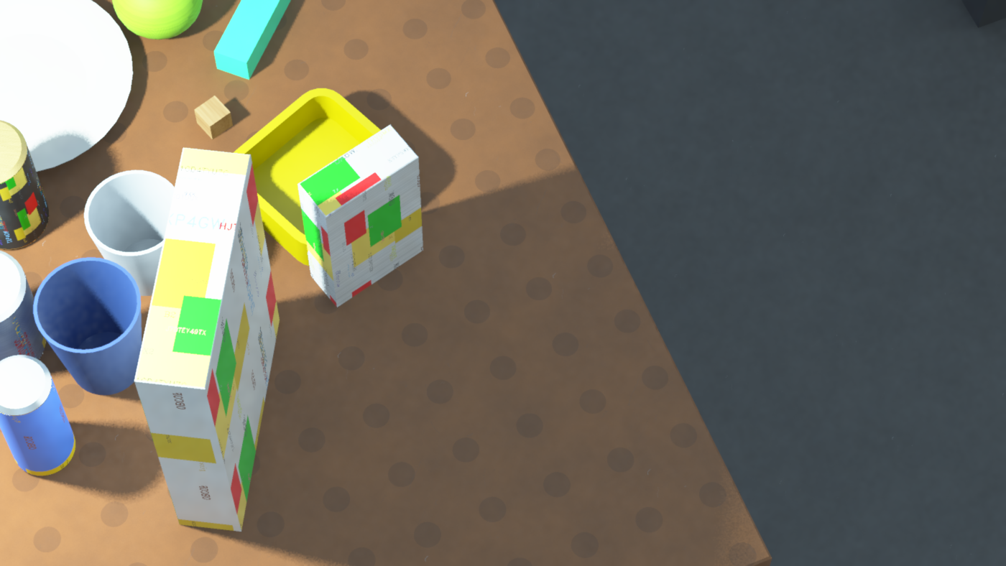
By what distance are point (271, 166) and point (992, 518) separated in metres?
1.143

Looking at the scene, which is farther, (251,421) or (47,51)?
(47,51)

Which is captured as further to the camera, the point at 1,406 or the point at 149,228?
the point at 149,228

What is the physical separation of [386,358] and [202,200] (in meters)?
0.315

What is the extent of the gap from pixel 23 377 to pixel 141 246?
9.37 inches

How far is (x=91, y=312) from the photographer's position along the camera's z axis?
2.033 meters

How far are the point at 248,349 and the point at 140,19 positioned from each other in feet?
1.297

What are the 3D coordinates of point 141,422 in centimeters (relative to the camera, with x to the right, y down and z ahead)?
(-30.9, 11.9, 202.7)

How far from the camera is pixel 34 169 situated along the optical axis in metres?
2.049

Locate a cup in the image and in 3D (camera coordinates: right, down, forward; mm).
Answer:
(91, 321), at (-354, 33, 2043)

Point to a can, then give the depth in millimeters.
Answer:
(34, 416), 1899 millimeters

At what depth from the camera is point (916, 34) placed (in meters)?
3.174

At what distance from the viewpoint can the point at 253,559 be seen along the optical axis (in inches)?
77.59

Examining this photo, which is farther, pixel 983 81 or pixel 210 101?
pixel 983 81

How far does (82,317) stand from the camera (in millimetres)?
2033

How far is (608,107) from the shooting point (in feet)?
10.233

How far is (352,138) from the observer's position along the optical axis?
7.063 ft

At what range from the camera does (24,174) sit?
6.618 feet

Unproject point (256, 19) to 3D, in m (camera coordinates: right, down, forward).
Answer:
(-0.227, -0.242, 2.180)
